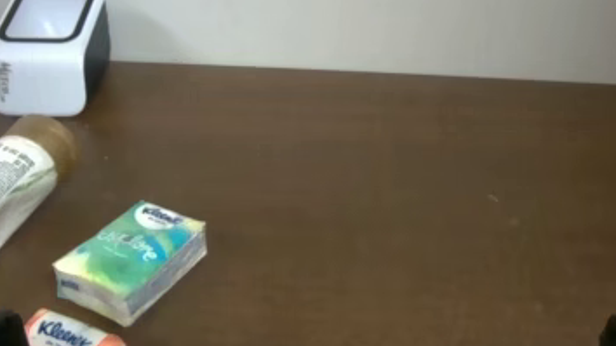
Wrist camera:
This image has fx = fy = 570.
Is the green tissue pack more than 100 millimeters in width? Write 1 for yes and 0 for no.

0

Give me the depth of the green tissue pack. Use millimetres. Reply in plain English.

Its depth is about 304 millimeters.

